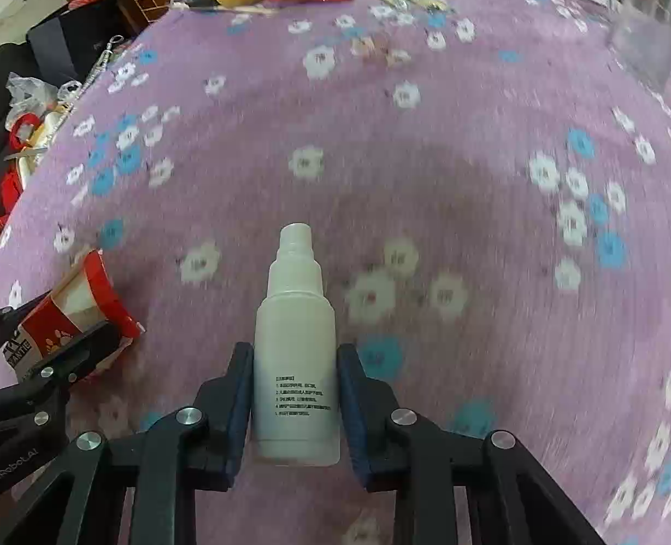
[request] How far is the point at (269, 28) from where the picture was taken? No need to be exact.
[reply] About 26 cm
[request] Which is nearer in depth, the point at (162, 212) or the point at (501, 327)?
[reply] The point at (501, 327)
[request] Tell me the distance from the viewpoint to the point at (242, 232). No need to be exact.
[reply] About 18 cm
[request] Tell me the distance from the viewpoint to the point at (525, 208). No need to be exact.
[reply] About 16 cm
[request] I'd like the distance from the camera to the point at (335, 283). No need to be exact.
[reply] About 16 cm
